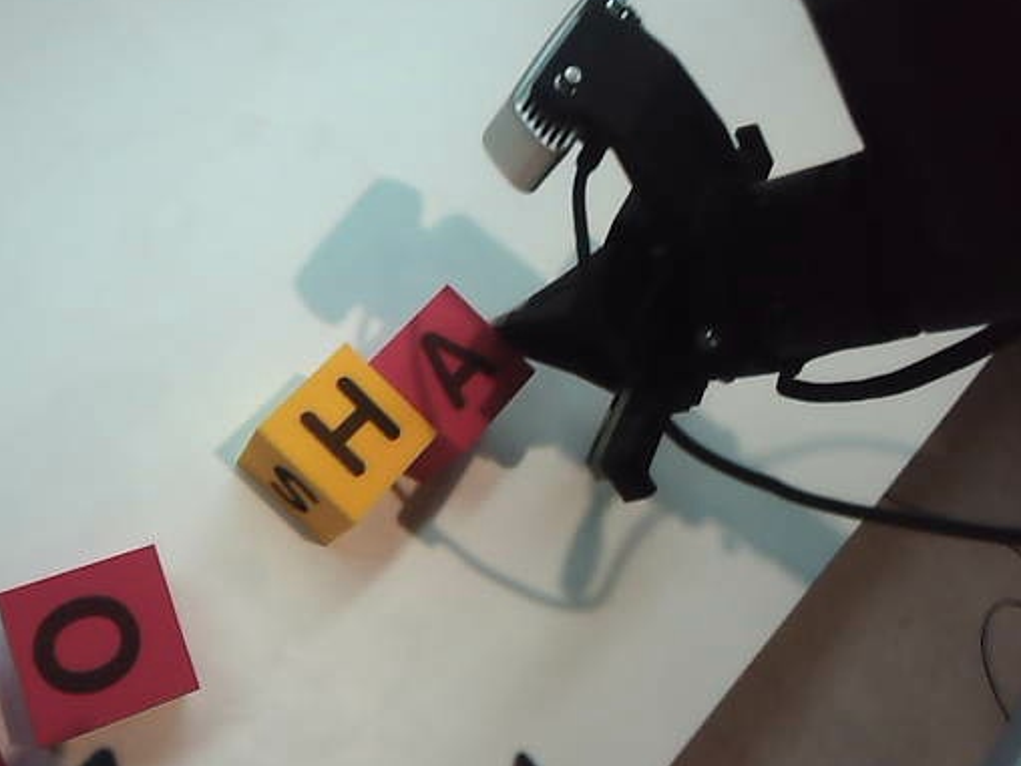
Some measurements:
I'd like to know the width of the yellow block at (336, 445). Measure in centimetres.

4.8 centimetres.

